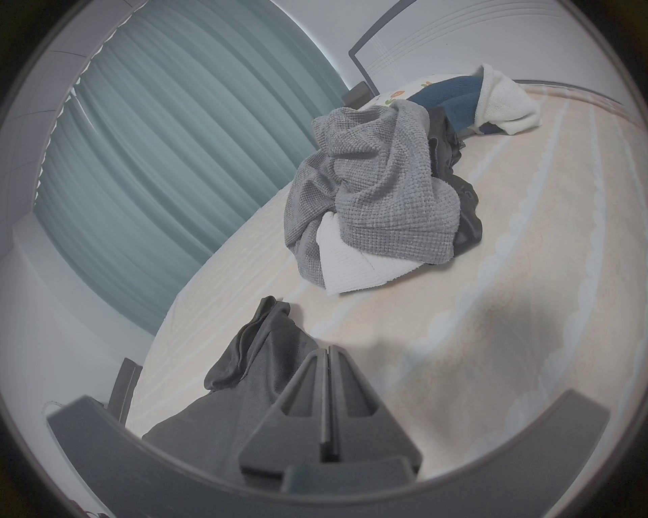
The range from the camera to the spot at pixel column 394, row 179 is 10.6 centimeters.
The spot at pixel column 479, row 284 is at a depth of 9.9 centimeters.
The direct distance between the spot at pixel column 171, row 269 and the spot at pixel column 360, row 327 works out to 183.9 centimeters.
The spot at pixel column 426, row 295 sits 12.2 centimeters from the camera.
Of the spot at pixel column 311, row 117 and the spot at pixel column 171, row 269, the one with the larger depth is the spot at pixel column 171, row 269.
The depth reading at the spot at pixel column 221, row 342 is 25.0 centimeters.
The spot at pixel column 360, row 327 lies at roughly 13.8 centimeters from the camera.
